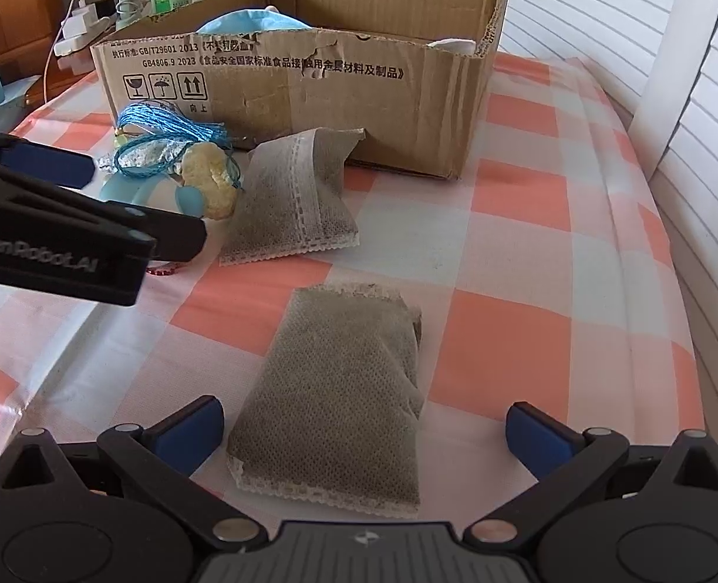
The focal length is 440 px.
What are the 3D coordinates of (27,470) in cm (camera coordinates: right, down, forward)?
(-7.4, 3.9, 7.0)

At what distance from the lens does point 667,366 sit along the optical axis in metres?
0.158

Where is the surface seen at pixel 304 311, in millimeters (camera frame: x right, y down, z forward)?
(-21, 8, 166)

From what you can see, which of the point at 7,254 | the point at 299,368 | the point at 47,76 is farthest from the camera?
the point at 47,76

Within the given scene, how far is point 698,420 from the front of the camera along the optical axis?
143mm

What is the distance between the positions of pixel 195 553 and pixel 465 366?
127 millimetres

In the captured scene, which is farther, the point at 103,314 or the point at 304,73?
the point at 304,73

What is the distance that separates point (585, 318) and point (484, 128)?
0.165m

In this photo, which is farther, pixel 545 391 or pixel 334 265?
pixel 334 265

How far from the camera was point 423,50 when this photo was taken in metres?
0.180

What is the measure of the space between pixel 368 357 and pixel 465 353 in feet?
0.141

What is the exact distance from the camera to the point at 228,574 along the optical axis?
5.0 cm

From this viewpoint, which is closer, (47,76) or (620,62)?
(620,62)

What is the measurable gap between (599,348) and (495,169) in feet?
0.423

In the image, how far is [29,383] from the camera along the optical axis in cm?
14.8

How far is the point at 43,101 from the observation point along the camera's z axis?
532 mm

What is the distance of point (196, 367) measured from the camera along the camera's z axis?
16.1 cm

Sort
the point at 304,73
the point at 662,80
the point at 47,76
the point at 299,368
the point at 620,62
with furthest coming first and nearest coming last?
the point at 47,76 > the point at 620,62 > the point at 662,80 > the point at 304,73 > the point at 299,368

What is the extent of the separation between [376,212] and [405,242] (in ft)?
0.085

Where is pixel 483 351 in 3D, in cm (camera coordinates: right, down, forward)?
(4.9, 2.4, 16.6)

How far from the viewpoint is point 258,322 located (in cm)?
17.7

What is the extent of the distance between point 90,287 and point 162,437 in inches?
1.73

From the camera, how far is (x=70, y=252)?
9.4cm
